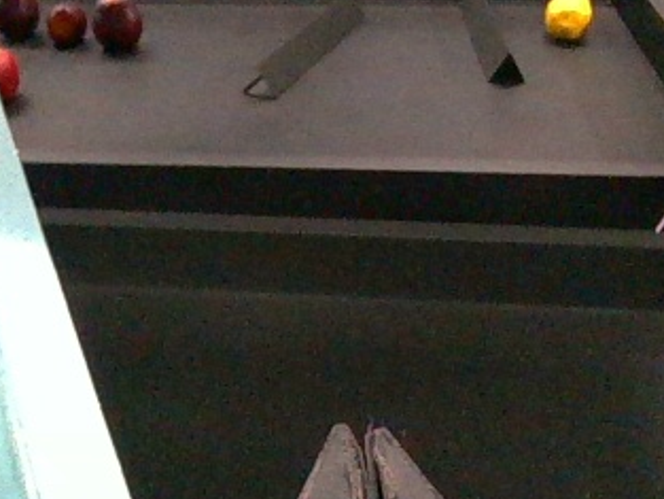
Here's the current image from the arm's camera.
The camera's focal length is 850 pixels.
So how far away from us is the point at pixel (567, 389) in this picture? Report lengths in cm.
Approx. 70.9 cm.
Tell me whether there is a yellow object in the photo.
Yes, there is.
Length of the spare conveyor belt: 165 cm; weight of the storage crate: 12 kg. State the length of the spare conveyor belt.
165 cm
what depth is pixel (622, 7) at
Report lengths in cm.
Approx. 140.8 cm.
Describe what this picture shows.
A gripper's closed fingertips point toward a dark shelf-like surface with several dark red, round fruits on the left, a yellow fruit on the right and dark dividers between them, with a pale panel along the left edge.
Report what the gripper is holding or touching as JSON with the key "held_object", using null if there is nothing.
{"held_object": null}
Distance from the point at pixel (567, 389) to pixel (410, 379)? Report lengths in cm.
Approx. 13.0 cm.
